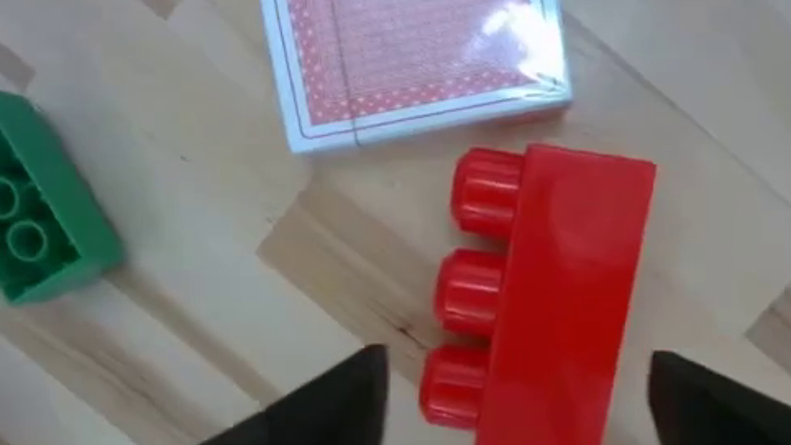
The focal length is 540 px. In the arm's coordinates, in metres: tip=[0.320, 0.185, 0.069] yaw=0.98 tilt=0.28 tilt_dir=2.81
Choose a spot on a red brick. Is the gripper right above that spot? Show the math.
Red brick: pixel (544, 309)
Spot straight below the gripper: (518, 325)
Offset right in the image: about 0.007 m
Offset up in the image: about 0.004 m
Image right, in the arm's axes = (cos(yaw), sin(yaw)) = (cos(0.98), sin(0.98)) = (0.557, 0.830)
Image up, in the arm's axes = (-sin(yaw), cos(yaw)) = (-0.830, 0.557)
Move = offset right * image right + offset up * image up = 0.007 * (0.557, 0.830) + 0.004 * (-0.830, 0.557) = (0.001, 0.008) m
New position = tip + move = (0.320, 0.185) + (0.001, 0.008) = (0.321, 0.193) m
Length of the move = sqrt(0.001^2 + 0.008^2) = 0.008 m
Lined up (within 0.02 m)? 0.008 < 0.02, so yes
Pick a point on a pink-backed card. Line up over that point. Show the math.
Pink-backed card: pixel (412, 55)
Spot straight below the gripper: (518, 325)
Offset right in the image: about -0.033 m
Offset up in the image: about 0.081 m
Image right, in the arm's axes = (cos(yaw), sin(yaw)) = (cos(0.98), sin(0.98)) = (0.557, 0.830)
Image up, in the arm's axes = (-sin(yaw), cos(yaw)) = (-0.830, 0.557)
Move = offset right * image right + offset up * image up = -0.033 * (0.557, 0.830) + 0.081 * (-0.830, 0.557) = (-0.086, 0.018) m
New position = tip + move = (0.320, 0.185) + (-0.086, 0.018) = (0.234, 0.203) m
Length of the move = sqrt((-0.086)^2 + 0.018^2) = 0.088 m
Lined up before the move (within 0.02 m)? 0.088 >= 0.02, so no
